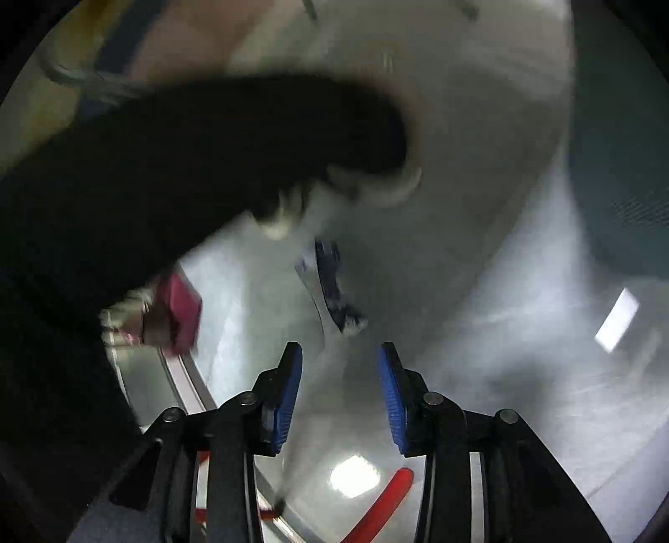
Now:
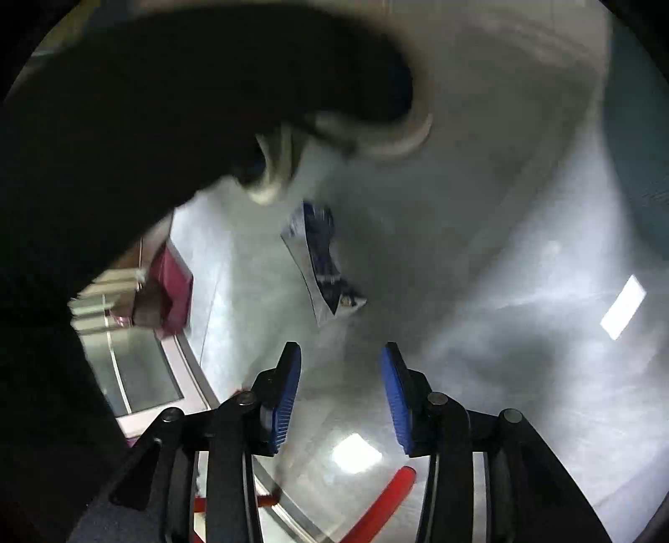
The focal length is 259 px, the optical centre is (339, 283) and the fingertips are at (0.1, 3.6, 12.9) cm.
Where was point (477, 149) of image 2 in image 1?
[462, 191]
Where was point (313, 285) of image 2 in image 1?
[323, 310]
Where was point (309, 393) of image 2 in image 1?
[315, 405]
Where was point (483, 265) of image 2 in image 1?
[470, 287]
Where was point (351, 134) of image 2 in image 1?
[354, 181]
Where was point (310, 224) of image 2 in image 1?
[320, 258]
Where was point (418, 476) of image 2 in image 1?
[416, 477]
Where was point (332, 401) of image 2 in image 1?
[336, 411]
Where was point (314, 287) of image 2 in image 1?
[324, 312]
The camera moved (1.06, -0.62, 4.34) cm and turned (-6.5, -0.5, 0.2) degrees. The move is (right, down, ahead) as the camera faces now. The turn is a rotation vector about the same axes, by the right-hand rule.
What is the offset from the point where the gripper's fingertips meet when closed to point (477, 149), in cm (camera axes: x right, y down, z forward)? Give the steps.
Match in image 1: (462, 191)
Lens distortion: too large to triangulate
Depth ≈ 16.9 cm
Right of the camera ≈ 11.3 cm
Down from the camera ≈ -11.0 cm
Offset = (right, down, depth) − fingertips = (11.3, -11.0, 16.9) − (0.1, 3.6, 12.9) = (11.2, -14.6, 4.0) cm
Between the fingers? no
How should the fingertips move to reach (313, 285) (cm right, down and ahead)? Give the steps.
Match in image 1: (323, 310)
Lens distortion: small
Without the rotation = (323, 310) rotated by (6.5, 0.5, -0.2) degrees = (325, 281)
Disparity in x = 325 − 313 = 12 px
Pixels from centre = 325 − 339 = -14 px
Depth = (focal length × move right − pixels from centre × move ahead) ÷ disparity = (259 × 1.06 − (-14) × 4.34) ÷ 12 = (274.54 − (-60.76)) ÷ 12 = 335.3 ÷ 12 = 27.9 cm
Right of the camera = (x − centre x) × depth ÷ focal length = (313 − 339) × 27.9 ÷ 259 = -2.8 cm
Down from the camera = (y − centre y) × depth ÷ focal length = (285 − 283) × 27.9 ÷ 259 = 0.2 cm
Offset = (right, down, depth) − fingertips = (-2.8, 0.2, 27.9) − (0.1, 3.6, 12.9) = (-2.9, -3.4, 15.0) cm
Between the fingers? no
